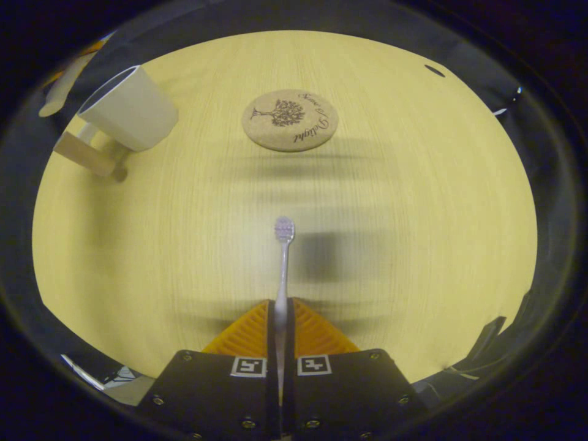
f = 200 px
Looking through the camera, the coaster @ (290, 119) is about 161 millimeters away.
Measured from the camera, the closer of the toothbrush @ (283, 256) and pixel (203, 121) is the toothbrush @ (283, 256).
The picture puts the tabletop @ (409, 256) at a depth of 144 millimeters.
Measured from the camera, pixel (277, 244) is 145 millimeters away.
